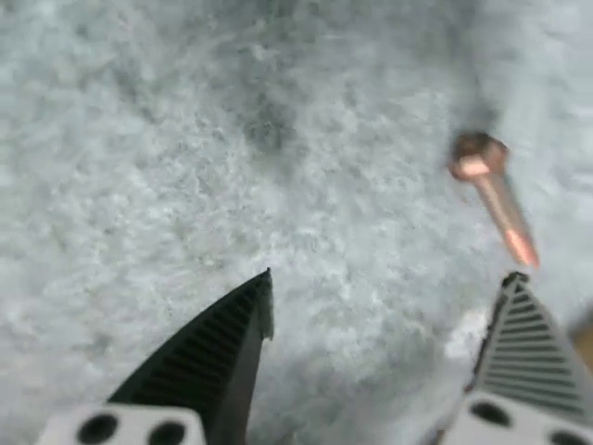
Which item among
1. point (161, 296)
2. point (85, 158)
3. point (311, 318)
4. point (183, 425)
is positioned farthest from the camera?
point (311, 318)

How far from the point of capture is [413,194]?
0.166 meters

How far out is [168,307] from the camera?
6.35 inches

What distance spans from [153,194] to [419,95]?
9.9cm

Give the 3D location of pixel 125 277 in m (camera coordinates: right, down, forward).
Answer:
(-0.062, 0.020, 0.152)

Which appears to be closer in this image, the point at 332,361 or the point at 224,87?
the point at 224,87

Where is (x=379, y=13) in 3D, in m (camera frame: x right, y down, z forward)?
(0.026, -0.067, 0.135)

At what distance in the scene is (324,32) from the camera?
13.3cm

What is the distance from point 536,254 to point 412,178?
75 mm

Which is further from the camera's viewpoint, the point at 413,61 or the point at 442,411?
the point at 442,411

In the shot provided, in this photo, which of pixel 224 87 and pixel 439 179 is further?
pixel 439 179

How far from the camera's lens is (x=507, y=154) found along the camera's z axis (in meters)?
0.170

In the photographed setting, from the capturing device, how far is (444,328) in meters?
0.203

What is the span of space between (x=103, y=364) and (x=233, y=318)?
0.086m

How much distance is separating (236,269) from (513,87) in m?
0.126

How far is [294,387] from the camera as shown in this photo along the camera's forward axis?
19.6 centimetres

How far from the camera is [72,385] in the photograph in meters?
0.166

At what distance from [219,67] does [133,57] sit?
0.97 inches

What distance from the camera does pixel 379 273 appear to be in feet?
0.586

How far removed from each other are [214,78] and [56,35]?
0.044 metres

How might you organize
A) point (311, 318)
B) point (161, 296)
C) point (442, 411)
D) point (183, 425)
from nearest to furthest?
point (183, 425), point (161, 296), point (311, 318), point (442, 411)

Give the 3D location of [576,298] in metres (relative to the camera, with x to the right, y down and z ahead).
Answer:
(0.145, 0.040, 0.218)

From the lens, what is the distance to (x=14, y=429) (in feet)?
0.555
